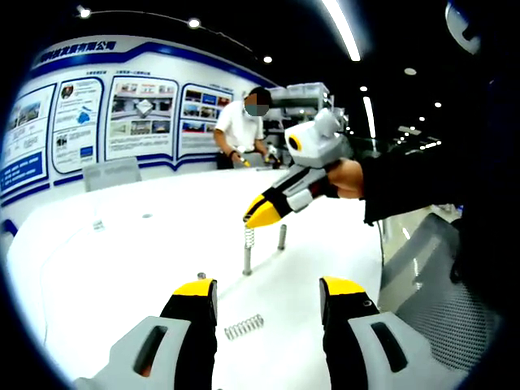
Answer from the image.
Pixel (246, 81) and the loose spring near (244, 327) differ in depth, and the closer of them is the loose spring near (244, 327).
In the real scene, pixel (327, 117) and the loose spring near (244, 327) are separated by 12 inches, point to point.
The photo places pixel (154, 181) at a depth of 35 inches.
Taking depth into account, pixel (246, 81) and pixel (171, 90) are 61 inches apart.
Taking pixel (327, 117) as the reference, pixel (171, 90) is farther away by 60 inches.
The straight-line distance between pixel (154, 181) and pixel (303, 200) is 38 inches.
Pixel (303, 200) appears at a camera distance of 9 inches.
